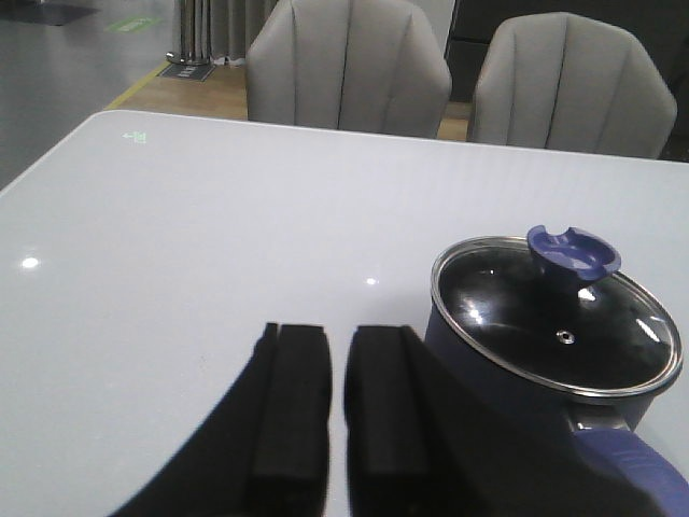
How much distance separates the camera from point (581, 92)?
Roughly 1.30 m.
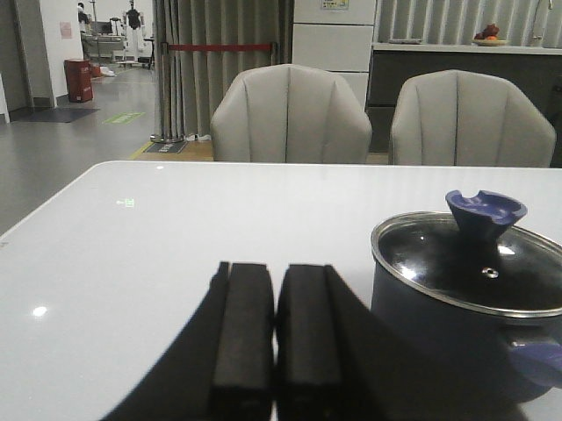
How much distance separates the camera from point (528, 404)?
Roughly 0.33 m.
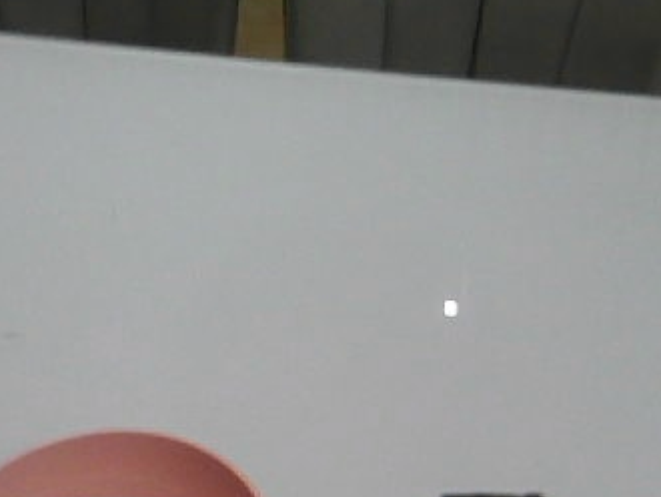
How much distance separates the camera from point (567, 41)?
Roughly 1.23 m.
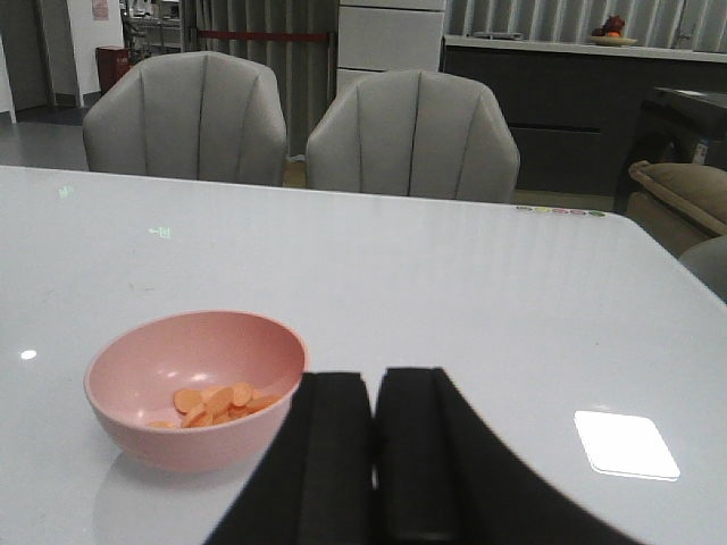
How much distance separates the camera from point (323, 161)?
Roughly 1.25 m.
